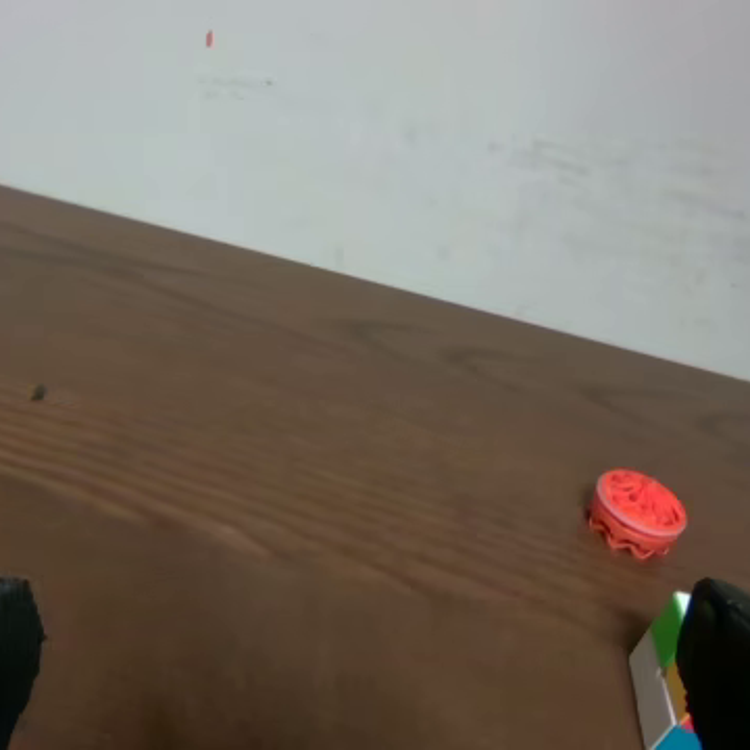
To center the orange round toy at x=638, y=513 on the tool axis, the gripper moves 16.1 centimetres right and 16.2 centimetres down.
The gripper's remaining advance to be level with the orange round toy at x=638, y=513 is 23.4 centimetres.
